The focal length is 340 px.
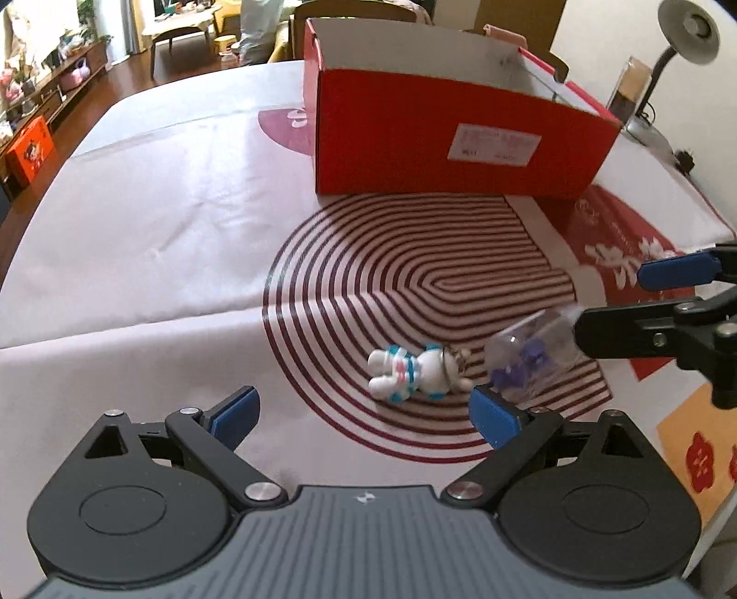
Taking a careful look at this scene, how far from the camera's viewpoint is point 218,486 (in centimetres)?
6.4

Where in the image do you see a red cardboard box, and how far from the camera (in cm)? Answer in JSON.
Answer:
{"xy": [460, 138], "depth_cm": 23.1}

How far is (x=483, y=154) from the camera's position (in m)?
0.247

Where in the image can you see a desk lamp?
(686, 32)

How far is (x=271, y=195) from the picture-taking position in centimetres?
26.2

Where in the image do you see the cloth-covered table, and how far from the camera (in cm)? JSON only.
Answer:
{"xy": [161, 230], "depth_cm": 23.1}

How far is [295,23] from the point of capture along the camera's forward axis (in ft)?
2.918

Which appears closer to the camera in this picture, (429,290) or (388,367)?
(388,367)

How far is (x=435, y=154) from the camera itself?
9.56 inches

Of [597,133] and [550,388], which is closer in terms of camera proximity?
[550,388]

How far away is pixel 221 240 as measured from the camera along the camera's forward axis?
230 mm

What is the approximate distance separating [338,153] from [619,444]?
0.237 m

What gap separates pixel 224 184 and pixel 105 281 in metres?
0.129

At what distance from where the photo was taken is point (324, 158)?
0.764 ft

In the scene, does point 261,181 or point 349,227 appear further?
point 261,181

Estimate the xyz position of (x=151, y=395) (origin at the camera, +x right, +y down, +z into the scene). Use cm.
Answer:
(-12.0, 5.0, 16.3)

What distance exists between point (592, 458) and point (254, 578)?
0.243ft

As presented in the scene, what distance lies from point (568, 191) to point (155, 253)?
15.09 inches

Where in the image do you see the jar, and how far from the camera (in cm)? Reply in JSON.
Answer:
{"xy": [534, 357], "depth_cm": 17.1}

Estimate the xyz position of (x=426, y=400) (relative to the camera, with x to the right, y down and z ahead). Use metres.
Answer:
(0.035, 0.052, 0.184)

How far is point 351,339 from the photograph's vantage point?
0.194 metres
